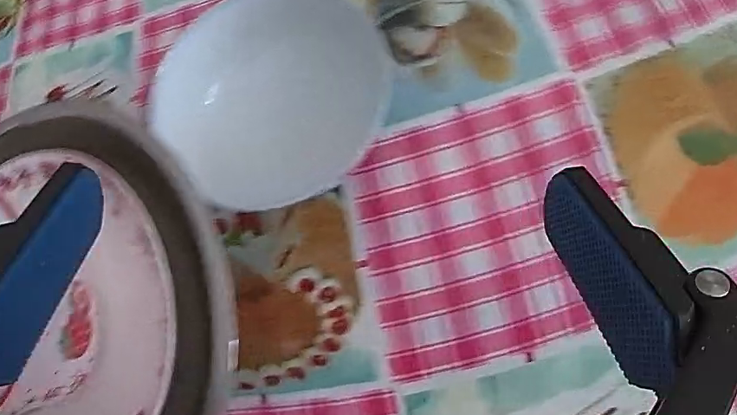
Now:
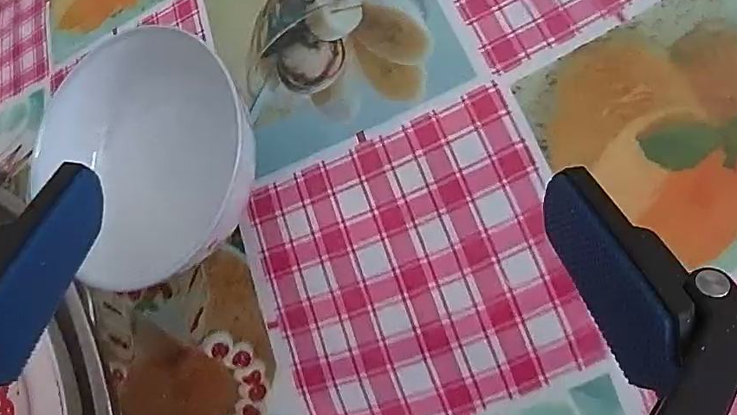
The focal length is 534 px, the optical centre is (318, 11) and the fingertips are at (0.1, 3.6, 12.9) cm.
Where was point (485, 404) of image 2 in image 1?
[545, 341]
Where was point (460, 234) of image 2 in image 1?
[536, 195]
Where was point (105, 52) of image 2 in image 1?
[242, 0]
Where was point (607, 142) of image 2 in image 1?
[654, 136]
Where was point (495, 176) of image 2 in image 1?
[568, 151]
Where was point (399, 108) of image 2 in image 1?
[493, 89]
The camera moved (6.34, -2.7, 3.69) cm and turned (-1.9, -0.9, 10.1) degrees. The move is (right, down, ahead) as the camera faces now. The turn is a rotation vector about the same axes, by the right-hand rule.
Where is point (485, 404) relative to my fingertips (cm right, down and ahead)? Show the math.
Match in image 1: (545, 341)
Lens distortion: too large to triangulate
Estimated depth ≈ 15.1 cm
Right of the camera ≈ 6.2 cm
Down from the camera ≈ 14.5 cm
Offset = (right, down, depth) - fingertips = (6.2, 14.5, 15.1) - (0.1, 3.6, 12.9) = (6.1, 10.9, 2.2) cm
Between the fingers? no
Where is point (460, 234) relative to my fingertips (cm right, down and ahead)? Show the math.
Match in image 1: (536, 195)
Lens distortion: too large to triangulate
Estimated depth ≈ 18.8 cm
Right of the camera ≈ 5.5 cm
Down from the camera ≈ 8.6 cm
Offset = (right, down, depth) - fingertips = (5.5, 8.6, 18.8) - (0.1, 3.6, 12.9) = (5.4, 5.0, 5.9) cm
Between the fingers? no
